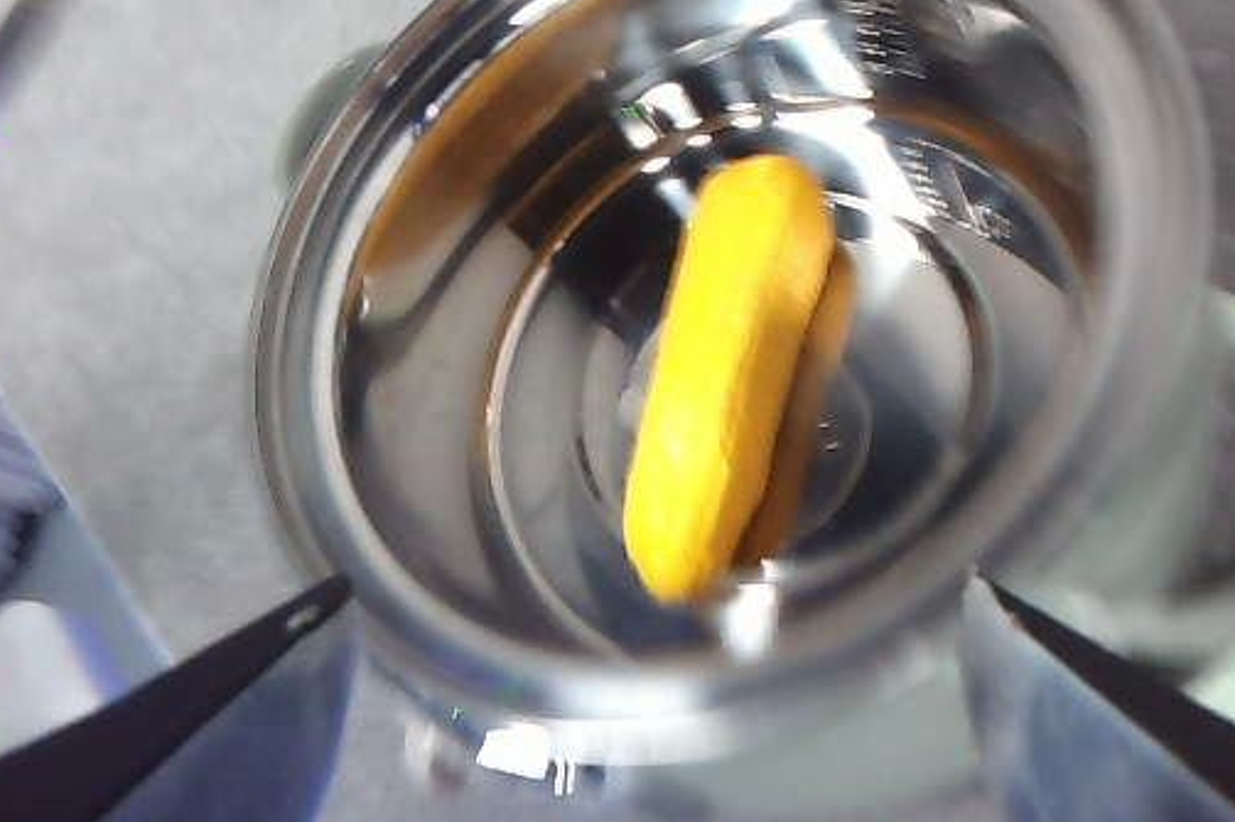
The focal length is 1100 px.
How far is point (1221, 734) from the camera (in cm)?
9.3
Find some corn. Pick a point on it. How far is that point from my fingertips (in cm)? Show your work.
Where the fingertips would meet: at (659, 602), depth ~ 13.4 cm
Corn: at (727, 374), depth ~ 29.6 cm
Ahead = object depth - fingertip depth = 29.6 - 13.4 = 16.2 cm
Right of the fingertips ~ 1.8 cm
Down from the fingertips ~ -3.0 cm
Straight-line distance = sqrt(ahead**2 + right**2 + down**2) = sqrt(16.2**2 + 1.8**2 + (-3.0)**2) = 16.6 cm
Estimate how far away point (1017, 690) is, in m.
0.11
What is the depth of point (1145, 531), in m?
0.24
